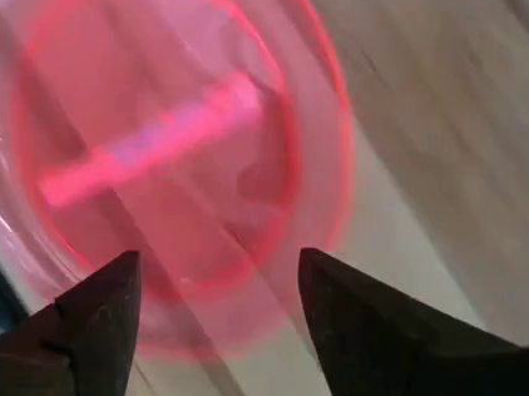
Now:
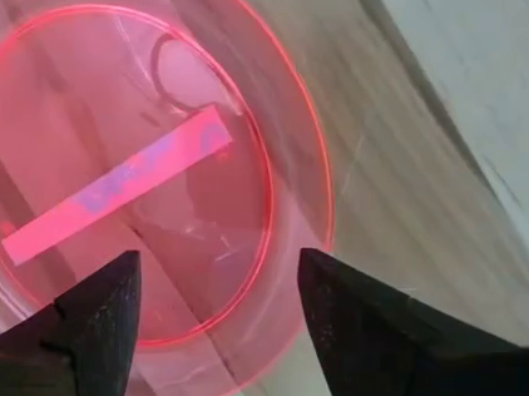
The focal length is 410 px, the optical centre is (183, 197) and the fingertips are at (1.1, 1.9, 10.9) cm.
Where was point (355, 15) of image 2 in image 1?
[485, 5]
